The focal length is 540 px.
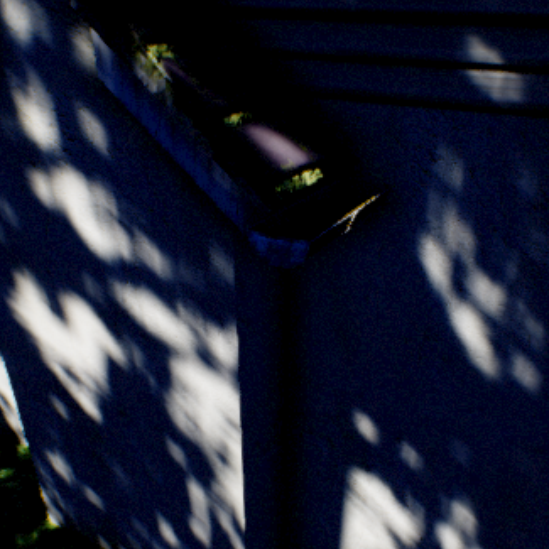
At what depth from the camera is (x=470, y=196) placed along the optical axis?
2.60 m

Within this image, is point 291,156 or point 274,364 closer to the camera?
point 291,156

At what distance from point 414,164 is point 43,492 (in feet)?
13.0

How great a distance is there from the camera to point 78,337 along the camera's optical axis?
347cm

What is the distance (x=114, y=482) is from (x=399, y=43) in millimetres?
3391

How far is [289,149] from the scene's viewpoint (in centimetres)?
244

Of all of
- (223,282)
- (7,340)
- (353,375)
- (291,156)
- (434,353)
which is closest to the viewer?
(291,156)

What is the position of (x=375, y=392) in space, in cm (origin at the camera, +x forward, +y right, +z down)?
(324, 63, 74)

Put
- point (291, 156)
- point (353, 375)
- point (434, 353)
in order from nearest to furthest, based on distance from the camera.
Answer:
point (291, 156)
point (434, 353)
point (353, 375)

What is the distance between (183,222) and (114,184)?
0.43 m

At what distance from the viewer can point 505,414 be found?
9.38 ft

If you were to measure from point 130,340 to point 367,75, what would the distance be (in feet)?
6.36

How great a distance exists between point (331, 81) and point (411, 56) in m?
0.40

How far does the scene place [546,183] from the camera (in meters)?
2.41

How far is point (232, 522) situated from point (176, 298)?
1.59 metres

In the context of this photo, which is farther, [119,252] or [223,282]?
[119,252]

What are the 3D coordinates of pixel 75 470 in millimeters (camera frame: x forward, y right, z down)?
(4105, -1520, 1524)

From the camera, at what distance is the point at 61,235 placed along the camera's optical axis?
320cm

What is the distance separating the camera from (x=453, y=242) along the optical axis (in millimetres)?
2704

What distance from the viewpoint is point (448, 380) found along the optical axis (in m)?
2.97

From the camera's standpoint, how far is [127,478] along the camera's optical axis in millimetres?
3807

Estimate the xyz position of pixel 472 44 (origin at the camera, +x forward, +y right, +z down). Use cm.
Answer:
(240, 85, -96)

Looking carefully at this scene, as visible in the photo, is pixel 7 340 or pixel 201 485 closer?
pixel 201 485
